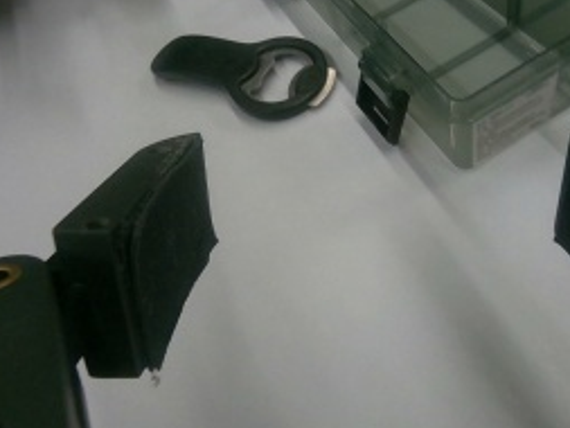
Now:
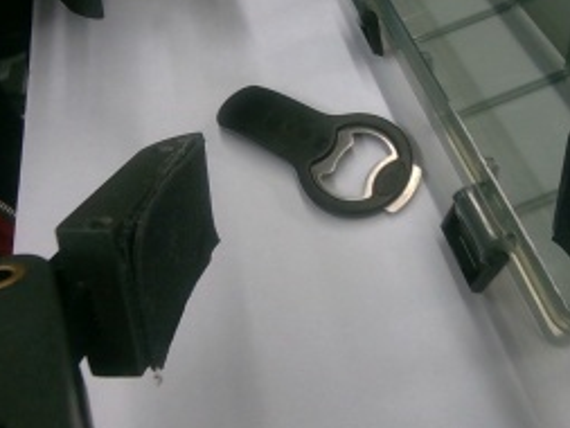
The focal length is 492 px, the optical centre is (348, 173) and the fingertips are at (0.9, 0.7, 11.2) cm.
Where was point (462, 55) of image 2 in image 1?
out of view
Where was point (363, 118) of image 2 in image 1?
[279, 41]
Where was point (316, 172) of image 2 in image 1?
[245, 89]
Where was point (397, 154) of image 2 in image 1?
[312, 61]
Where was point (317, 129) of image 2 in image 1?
[241, 56]
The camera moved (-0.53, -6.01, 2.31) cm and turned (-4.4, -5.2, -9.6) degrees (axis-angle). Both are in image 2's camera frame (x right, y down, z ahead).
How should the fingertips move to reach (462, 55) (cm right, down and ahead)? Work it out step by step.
In image 1: out of view, so can't triangulate
Estimated depth ≈ 22.1 cm
Right of the camera = (x − centre x) × depth ÷ focal length = (462 − 348) × 22.1 ÷ 492 = 5.1 cm
Down from the camera = (y − centre y) × depth ÷ focal length = (55 − 173) × 22.1 ÷ 492 = -5.3 cm
From the fingertips = (right, down, depth) − fingertips = (5.1, -5.3, 22.1) − (0.9, 0.7, 11.2) = (4.2, -6.0, 10.9) cm
Would closing now pinch that exact spot? no
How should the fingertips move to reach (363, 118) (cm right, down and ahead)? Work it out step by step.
In image 1: (279, 41)
Lens distortion: small
Corrected for the turn = (279, 41) rotated by (4.4, 5.2, 9.6) degrees = (349, -5)
Shift in y = -5 − 118 = -123 px
Pixels from centre = -5 − 173 = -178 px
Depth = (focal length × move down − pixels from centre × move ahead) ÷ shift = (492 × (-6.01) − (-178) × 2.31) ÷ (-123) = (-2956.92 − (-411.18)) ÷ (-123) = -2545.74 ÷ (-123) = 20.7 cm
Right of the camera = (x − centre x) × depth ÷ focal length = (363 − 348) × 20.7 ÷ 492 = 0.6 cm
Down from the camera = (y − centre y) × depth ÷ focal length = (118 − 173) × 20.7 ÷ 492 = -2.3 cm
From the fingertips = (right, down, depth) − fingertips = (0.6, -2.3, 20.7) − (0.9, 0.7, 11.2) = (-0.3, -3.0, 9.5) cm
Would closing now pinch that exact spot? no
